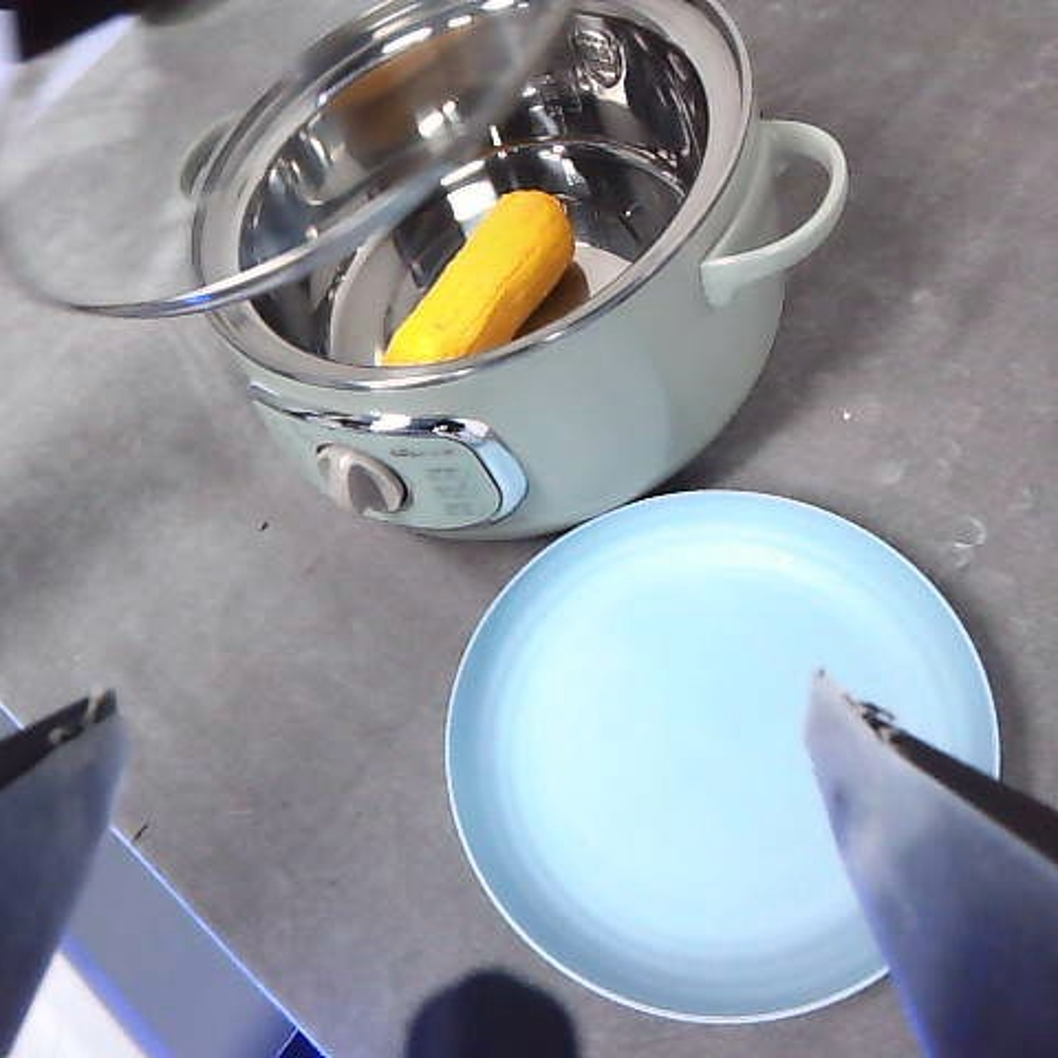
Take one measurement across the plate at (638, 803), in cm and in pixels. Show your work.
Actual size ≈ 20.0 cm
Opposite edges: (578, 980), (840, 518)
Size in the image = √((840 - 578)² + (980 - 518)²) = 531 px
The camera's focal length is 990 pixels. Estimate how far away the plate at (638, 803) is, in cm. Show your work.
Depth = focal length · actual size / size in the image = 990 · 20.0 / 531 = 37.3 cm
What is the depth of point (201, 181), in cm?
44.1
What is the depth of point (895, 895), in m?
0.112
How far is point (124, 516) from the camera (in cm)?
55.0
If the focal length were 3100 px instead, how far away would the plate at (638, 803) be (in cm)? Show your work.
Depth = focal length · actual size / size in the image = 3100 · 20.0 / 531 = 116.8 cm
